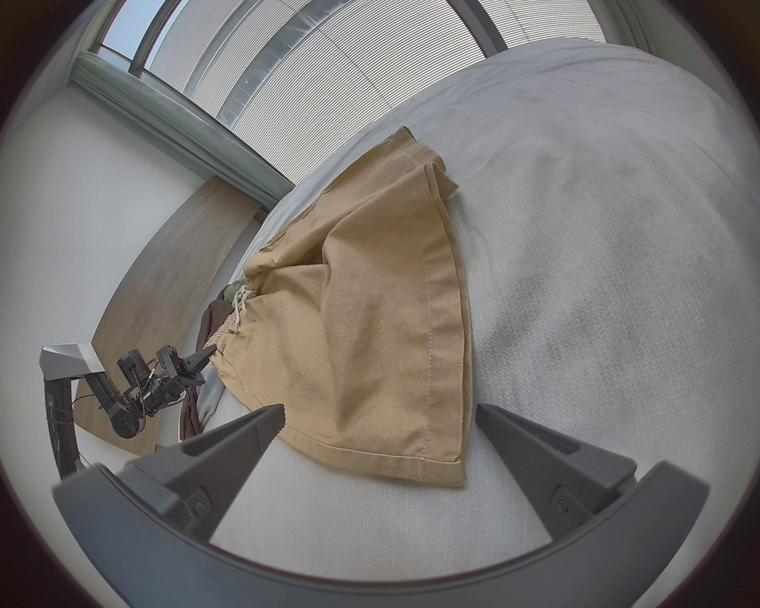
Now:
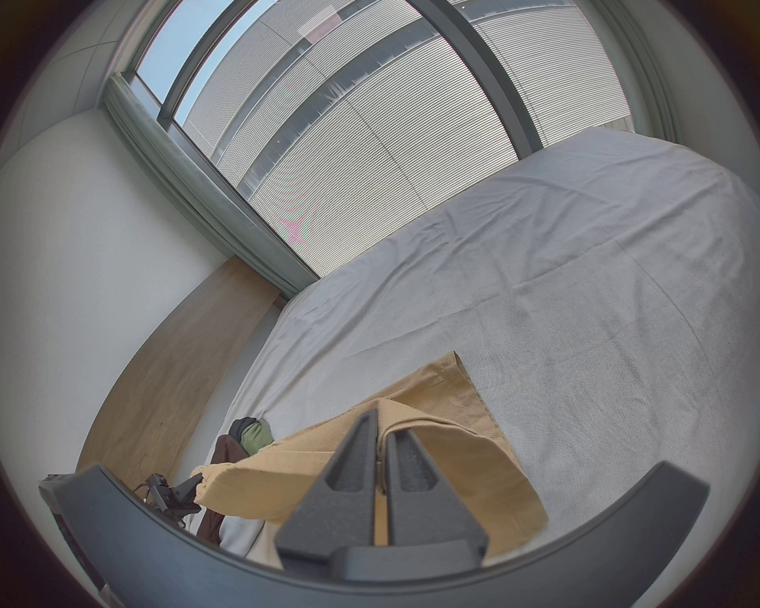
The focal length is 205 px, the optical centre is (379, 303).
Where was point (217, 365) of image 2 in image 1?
[205, 271]
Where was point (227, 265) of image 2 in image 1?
[207, 185]
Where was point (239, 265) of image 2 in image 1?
[219, 184]
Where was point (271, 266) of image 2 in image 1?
[251, 179]
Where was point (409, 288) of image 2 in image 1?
[371, 142]
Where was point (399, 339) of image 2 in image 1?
hidden
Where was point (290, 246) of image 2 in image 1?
[268, 158]
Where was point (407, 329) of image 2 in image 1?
hidden
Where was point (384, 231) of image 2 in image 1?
[358, 132]
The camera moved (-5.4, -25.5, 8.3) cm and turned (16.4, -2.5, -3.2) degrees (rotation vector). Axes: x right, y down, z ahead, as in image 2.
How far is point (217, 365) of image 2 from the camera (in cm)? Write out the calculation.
Same point in image 1: (205, 271)
Lens distortion: too large to triangulate
Depth by eye ≈ 80.7 cm
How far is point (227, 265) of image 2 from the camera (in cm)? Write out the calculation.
Same point in image 1: (207, 185)
Lens distortion: too large to triangulate
Depth by eye ≈ 105.8 cm
